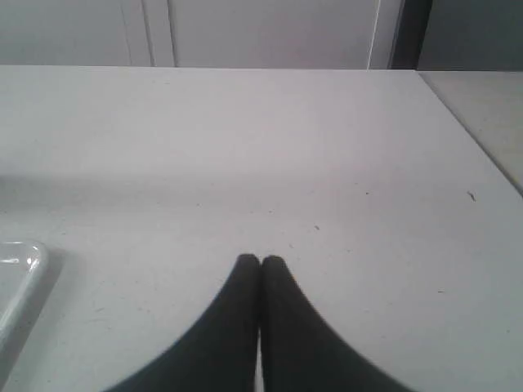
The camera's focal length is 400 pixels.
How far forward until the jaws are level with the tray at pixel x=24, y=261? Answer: 185 mm
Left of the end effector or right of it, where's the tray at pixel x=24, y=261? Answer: Left
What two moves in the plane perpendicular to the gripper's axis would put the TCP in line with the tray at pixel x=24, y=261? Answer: Left by 188 mm, down by 106 mm
